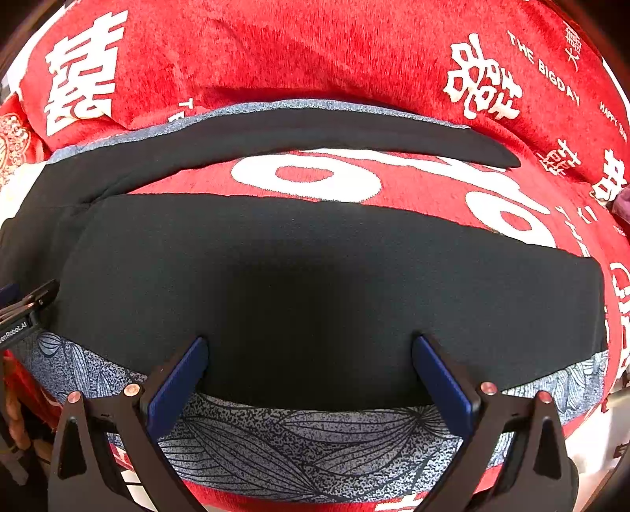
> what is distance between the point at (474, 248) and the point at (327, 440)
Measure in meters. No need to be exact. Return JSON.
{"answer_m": 0.13}
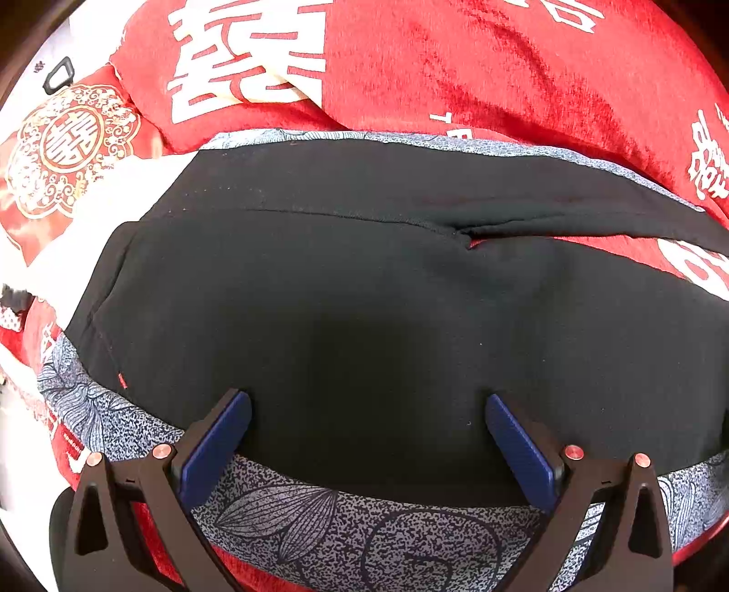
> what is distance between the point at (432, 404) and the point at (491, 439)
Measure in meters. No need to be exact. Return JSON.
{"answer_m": 0.03}
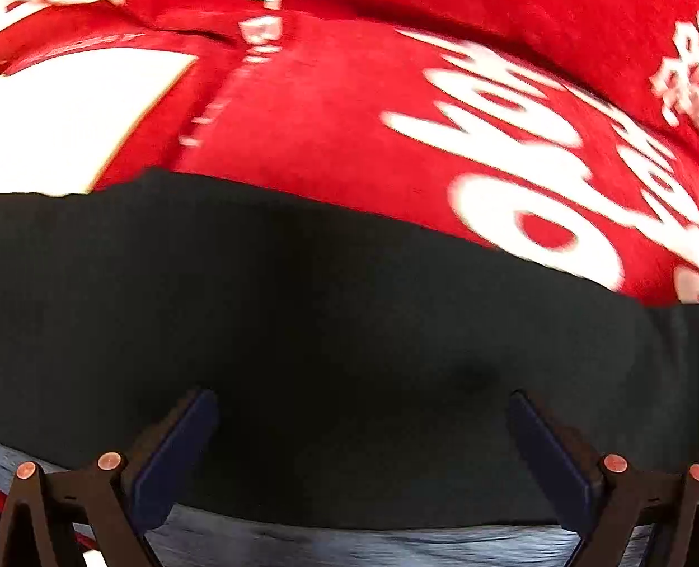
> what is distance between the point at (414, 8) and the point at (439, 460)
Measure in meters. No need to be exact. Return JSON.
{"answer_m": 0.39}
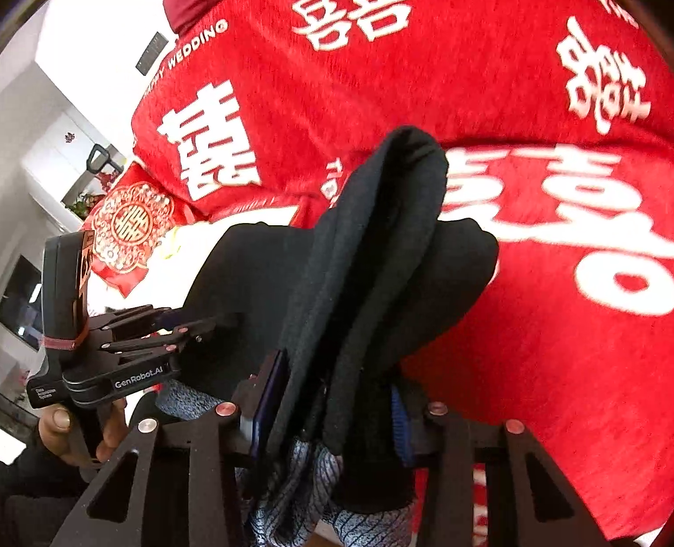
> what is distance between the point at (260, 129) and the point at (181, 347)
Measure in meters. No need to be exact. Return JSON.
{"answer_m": 0.55}
